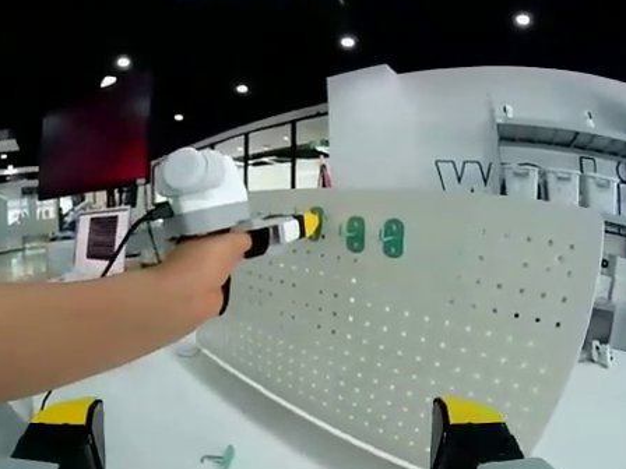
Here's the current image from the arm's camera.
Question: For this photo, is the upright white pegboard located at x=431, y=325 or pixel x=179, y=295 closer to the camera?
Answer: pixel x=179, y=295

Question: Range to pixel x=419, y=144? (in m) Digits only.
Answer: 2.58

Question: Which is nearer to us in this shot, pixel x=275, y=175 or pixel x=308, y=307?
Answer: pixel x=308, y=307

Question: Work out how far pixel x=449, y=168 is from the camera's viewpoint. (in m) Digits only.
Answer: 2.46

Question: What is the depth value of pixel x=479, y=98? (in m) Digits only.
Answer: 2.20

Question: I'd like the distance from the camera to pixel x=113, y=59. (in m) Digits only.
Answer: 2.30

